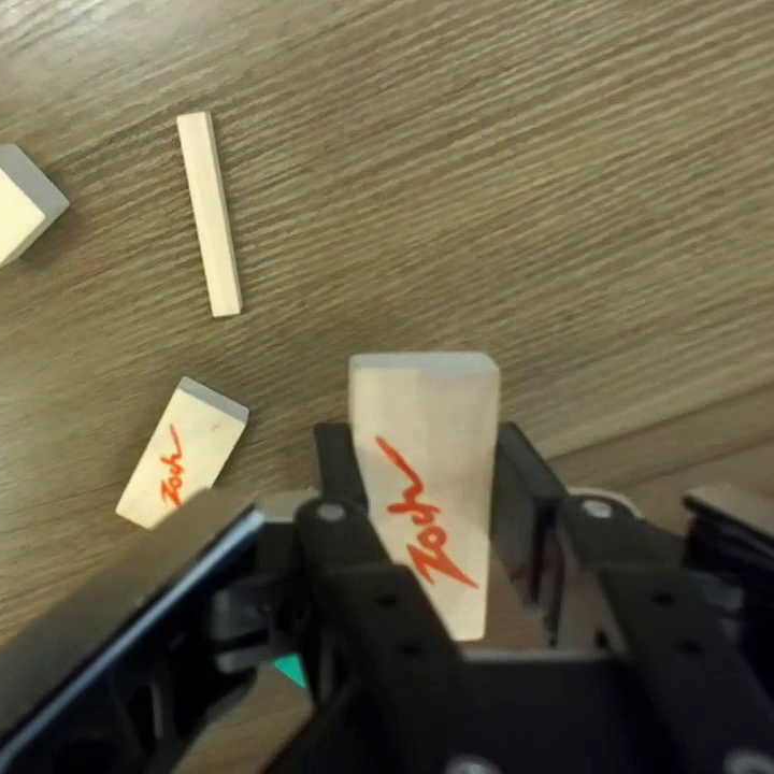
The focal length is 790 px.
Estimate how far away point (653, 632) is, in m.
0.09
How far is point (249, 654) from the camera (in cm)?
12.0
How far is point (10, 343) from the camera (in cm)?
30.2
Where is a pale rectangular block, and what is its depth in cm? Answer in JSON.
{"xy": [203, 420], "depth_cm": 29.1}
